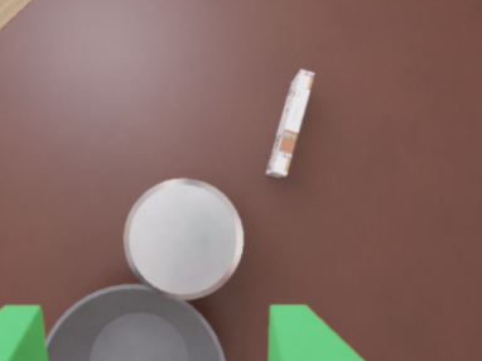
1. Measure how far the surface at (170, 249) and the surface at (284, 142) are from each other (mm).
120
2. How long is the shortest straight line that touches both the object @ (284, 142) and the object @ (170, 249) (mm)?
39
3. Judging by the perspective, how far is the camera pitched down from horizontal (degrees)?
87
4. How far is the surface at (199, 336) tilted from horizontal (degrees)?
58
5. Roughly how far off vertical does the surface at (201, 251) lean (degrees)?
90
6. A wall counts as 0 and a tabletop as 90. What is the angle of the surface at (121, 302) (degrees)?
35
